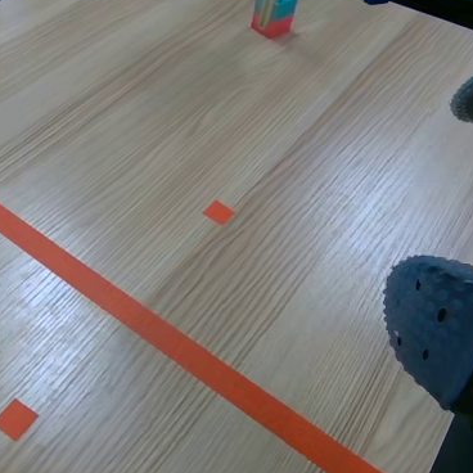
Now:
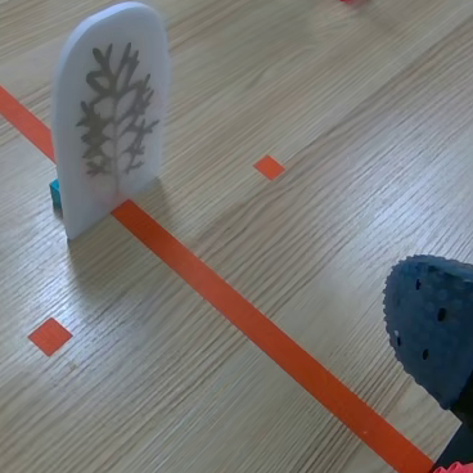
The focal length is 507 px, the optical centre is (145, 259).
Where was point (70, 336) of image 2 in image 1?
[36, 416]
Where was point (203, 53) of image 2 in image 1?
[142, 105]
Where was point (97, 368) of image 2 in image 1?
[67, 446]
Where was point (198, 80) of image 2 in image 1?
[140, 133]
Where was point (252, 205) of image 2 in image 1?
[206, 253]
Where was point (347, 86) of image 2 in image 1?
[285, 122]
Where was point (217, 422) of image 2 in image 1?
out of view
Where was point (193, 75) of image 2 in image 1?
[134, 128]
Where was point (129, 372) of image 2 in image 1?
[100, 446]
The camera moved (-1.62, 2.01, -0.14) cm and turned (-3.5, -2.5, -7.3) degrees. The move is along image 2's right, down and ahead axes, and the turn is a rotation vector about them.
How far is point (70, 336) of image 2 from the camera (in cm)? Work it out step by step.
Same point in image 1: (36, 416)
Lens distortion: small
Corrected for the turn = (36, 416) rotated by (3.5, 2.5, 7.3) degrees = (44, 368)
Parallax in y = 368 − 336 = 32 px
Pixels from centre = 368 − 259 = 109 px
Depth = (focal length × move down − pixels from centre × move ahead) ÷ parallax = (507 × 2.01 − 109 × (-0.14)) ÷ 32 = (1019.07 − (-15.26)) ÷ 32 = 1034.33 ÷ 32 = 32.3 cm
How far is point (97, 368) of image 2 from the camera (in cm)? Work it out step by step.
Same point in image 1: (67, 446)
Lens distortion: small
Corrected for the turn = (67, 446) rotated by (3.5, 2.5, 7.3) degrees = (70, 401)
Parallax in y = 401 − 368 = 33 px
Pixels from centre = 401 − 259 = 142 px
Depth = (focal length × move down − pixels from centre × move ahead) ÷ parallax = (507 × 2.01 − 142 × (-0.14)) ÷ 33 = (1019.07 − (-19.88)) ÷ 33 = 1038.95 ÷ 33 = 31.5 cm
